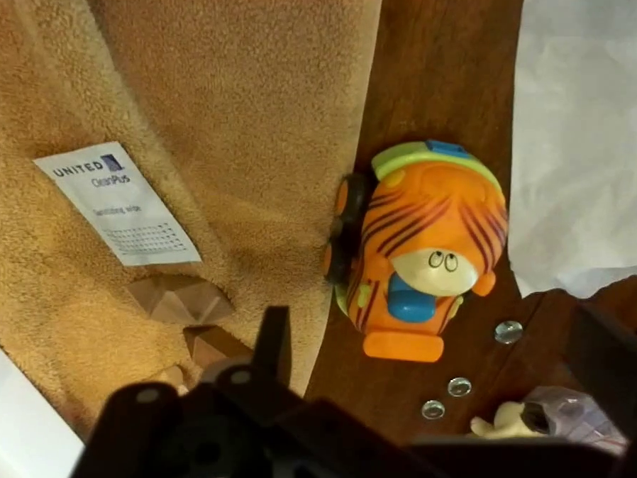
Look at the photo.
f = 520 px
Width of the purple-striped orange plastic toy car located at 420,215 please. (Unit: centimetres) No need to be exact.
10 cm, roughly.
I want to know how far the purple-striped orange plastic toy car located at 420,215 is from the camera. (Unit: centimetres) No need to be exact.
It's about 26 cm away.
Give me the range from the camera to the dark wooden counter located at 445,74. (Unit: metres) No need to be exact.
Depth: 0.27 m.
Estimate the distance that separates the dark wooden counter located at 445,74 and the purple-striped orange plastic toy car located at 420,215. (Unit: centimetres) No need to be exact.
The distance is about 8 cm.
